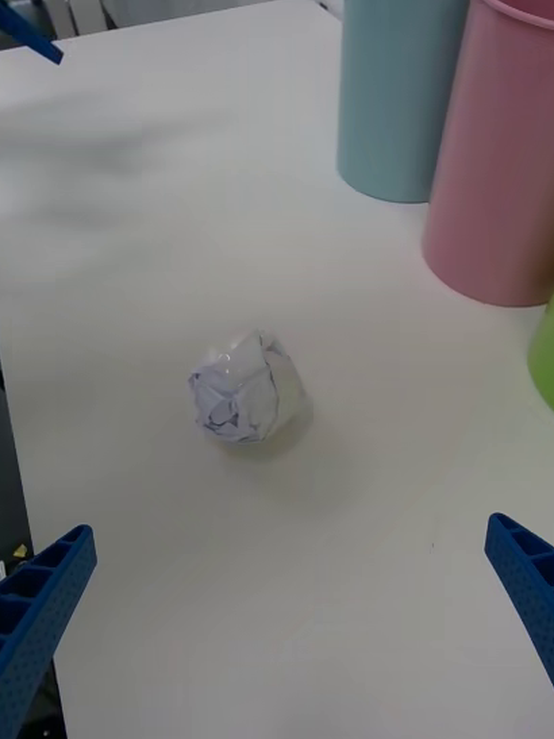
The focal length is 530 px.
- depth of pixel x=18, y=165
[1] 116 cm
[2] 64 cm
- [2] 64 cm
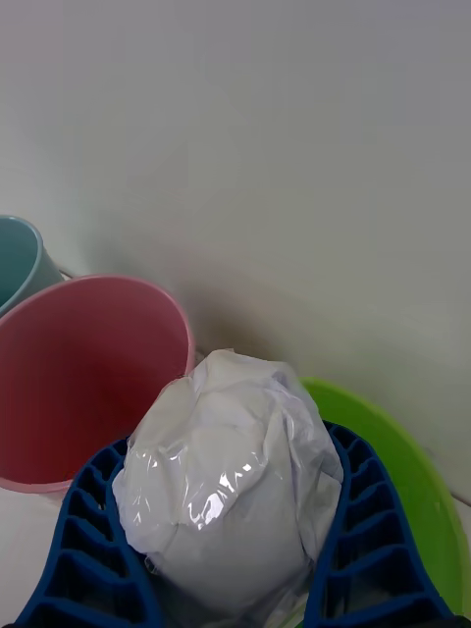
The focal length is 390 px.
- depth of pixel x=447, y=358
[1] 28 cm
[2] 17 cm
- [1] 28 cm
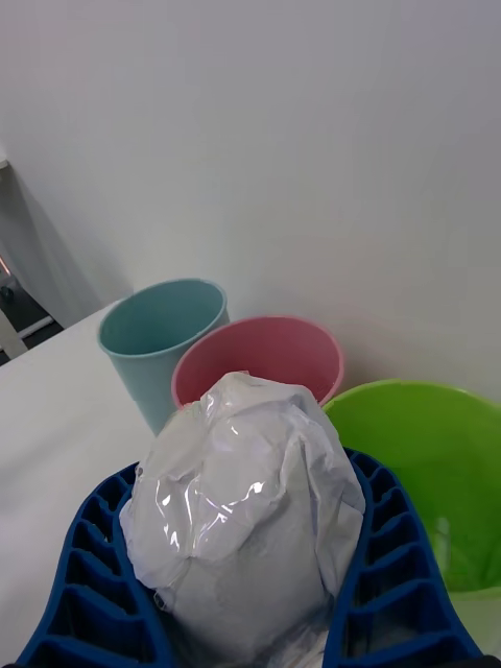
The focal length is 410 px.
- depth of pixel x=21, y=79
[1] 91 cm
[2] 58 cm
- [1] 91 cm
